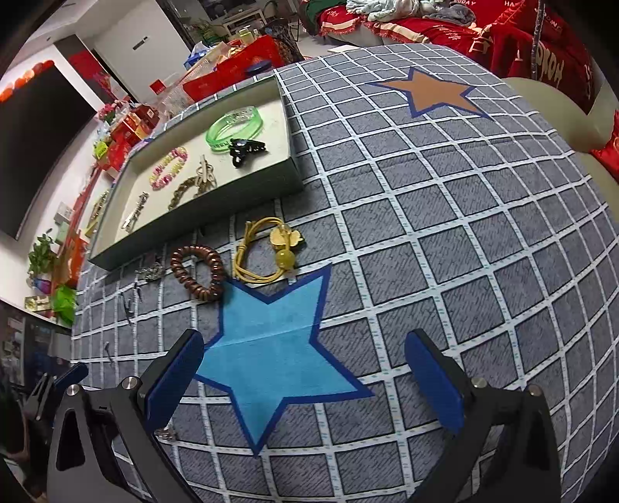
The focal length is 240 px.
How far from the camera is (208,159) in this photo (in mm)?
250

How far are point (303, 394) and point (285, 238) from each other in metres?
0.104

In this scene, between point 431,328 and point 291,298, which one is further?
point 291,298

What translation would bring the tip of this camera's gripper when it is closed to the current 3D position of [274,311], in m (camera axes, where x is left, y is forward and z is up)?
(0.020, 0.026, 0.005)

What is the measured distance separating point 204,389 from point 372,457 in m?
0.124

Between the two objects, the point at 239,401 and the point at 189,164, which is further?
the point at 189,164

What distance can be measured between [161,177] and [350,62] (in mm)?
349

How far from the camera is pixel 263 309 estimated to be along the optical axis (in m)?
0.158

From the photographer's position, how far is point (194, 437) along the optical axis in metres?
0.132

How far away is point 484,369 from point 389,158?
0.571ft

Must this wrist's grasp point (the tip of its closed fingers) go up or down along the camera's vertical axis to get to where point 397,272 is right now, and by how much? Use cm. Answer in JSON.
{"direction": "up", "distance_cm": 3.2}

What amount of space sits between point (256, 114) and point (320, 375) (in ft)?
0.898

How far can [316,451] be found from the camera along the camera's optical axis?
11.0 centimetres

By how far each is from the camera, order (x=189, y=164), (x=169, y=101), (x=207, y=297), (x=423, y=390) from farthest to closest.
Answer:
(x=169, y=101), (x=189, y=164), (x=207, y=297), (x=423, y=390)

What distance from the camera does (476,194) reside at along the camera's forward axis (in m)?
0.143

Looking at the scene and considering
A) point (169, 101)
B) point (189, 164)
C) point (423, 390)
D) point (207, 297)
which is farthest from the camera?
point (169, 101)

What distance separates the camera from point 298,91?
10.81 inches

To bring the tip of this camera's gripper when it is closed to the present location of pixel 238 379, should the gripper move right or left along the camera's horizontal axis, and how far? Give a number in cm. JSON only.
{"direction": "left", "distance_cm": 4.5}

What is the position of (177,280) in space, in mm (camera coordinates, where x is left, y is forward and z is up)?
(114, 194, -14)

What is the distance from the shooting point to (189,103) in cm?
63.9

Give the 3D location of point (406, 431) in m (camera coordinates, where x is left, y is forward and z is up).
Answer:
(-0.059, 0.101, -0.095)

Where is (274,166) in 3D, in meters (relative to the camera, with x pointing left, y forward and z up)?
(0.021, 0.163, 0.071)

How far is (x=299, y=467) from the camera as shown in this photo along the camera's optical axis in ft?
0.353

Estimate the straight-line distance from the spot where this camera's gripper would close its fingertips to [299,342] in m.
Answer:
0.018

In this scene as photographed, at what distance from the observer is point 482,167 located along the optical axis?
148 mm

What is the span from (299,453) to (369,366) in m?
0.071
